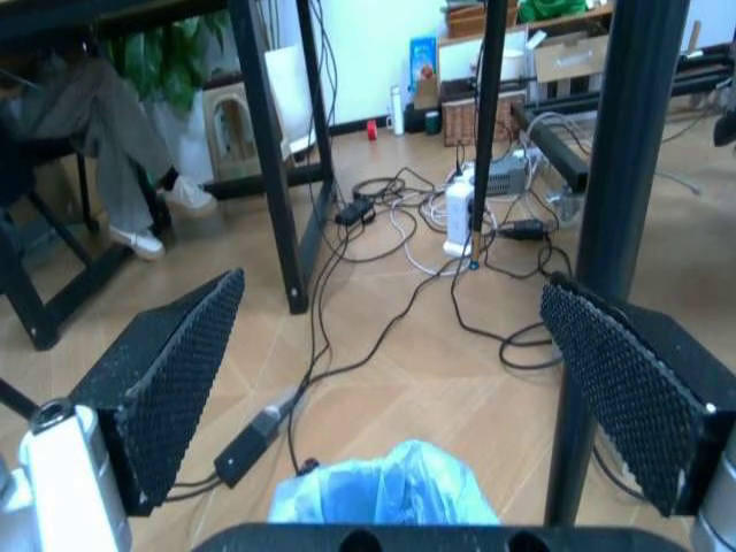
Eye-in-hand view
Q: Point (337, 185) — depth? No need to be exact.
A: 1.8 meters
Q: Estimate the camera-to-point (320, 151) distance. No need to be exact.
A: 1.7 meters
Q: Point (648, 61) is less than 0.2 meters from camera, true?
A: No
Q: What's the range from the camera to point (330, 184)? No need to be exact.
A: 1.7 meters
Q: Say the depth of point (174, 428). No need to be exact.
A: 0.1 meters
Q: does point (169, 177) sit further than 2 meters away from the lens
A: No
